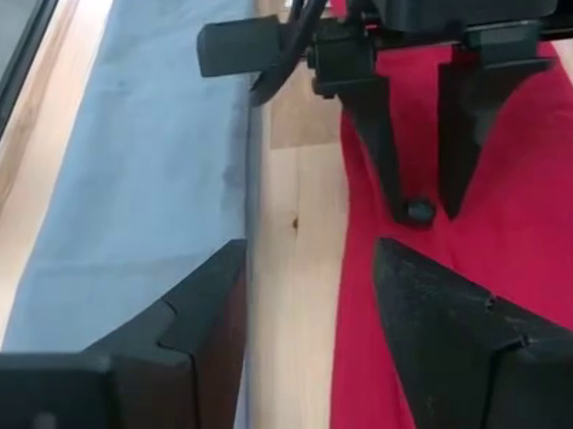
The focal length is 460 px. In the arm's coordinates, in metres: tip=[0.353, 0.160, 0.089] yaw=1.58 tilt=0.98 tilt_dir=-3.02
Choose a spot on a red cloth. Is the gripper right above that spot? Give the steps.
Red cloth: pixel (548, 239)
Going straight down, the gripper lands at: (334, 359)
Offset right in the picture ≈ 0.095 m
Offset up in the picture ≈ 0.044 m
Picture right, in the arm's axes = (cos(yaw), sin(yaw)) = (cos(1.58), sin(1.58)) = (-0.009, 1.000)
Picture up, in the arm's axes = (-sin(yaw), cos(yaw)) = (-1.000, -0.009)
Move = offset right × picture right + offset up × picture up = 0.095 × (-0.009, 1.000) + 0.044 × (-1.000, -0.009) = (-0.045, 0.095) m
New position = tip + move = (0.353, 0.160) + (-0.045, 0.095) = (0.308, 0.255) m
Length of the move = √((-0.045)² + 0.095²) = 0.105 m
Lined up (within 0.02 m)? 0.105 ≥ 0.02, so no
